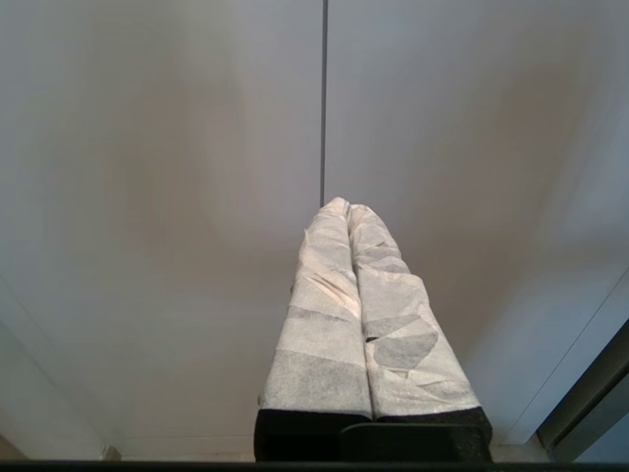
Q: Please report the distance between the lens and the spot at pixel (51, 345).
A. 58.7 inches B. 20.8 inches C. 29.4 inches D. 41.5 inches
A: C
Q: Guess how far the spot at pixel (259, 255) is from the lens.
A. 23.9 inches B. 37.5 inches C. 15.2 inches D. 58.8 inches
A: A
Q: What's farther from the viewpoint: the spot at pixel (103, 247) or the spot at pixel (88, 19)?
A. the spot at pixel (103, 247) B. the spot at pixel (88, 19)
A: A
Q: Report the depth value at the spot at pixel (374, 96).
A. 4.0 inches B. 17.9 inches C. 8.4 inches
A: B
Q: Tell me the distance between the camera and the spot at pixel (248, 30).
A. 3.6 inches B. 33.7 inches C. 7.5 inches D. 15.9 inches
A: D
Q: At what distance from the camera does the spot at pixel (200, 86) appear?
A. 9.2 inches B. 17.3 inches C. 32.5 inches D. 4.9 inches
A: B
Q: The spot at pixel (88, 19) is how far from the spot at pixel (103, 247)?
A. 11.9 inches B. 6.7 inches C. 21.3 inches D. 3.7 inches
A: A
